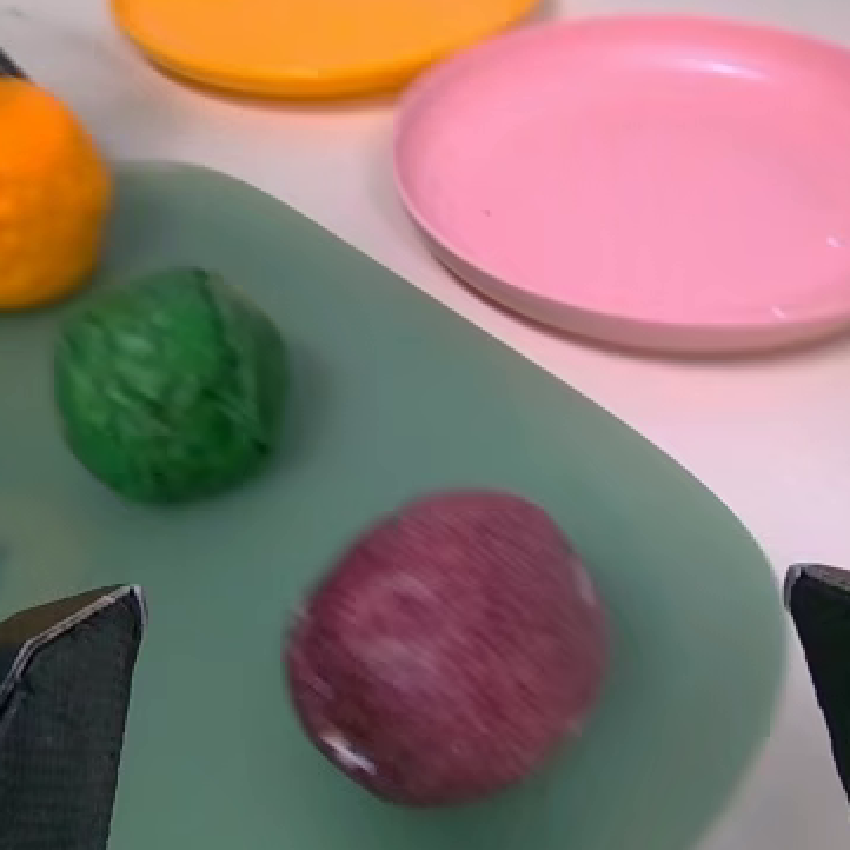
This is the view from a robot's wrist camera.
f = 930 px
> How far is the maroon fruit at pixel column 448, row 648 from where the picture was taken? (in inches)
6.4 in
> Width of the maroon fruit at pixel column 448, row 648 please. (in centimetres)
6.0 cm
